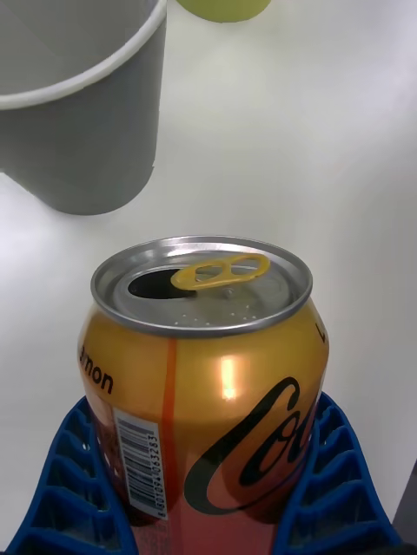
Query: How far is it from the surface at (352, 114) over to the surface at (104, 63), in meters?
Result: approximately 0.380 m
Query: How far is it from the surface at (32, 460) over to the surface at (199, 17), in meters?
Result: approximately 0.573 m
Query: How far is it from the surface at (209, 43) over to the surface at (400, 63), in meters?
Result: approximately 0.268 m
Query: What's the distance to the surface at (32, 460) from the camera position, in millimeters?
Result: approximately 339 mm
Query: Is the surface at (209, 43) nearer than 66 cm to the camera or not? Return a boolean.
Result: true
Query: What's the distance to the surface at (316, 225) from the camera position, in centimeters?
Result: approximately 41.3 cm
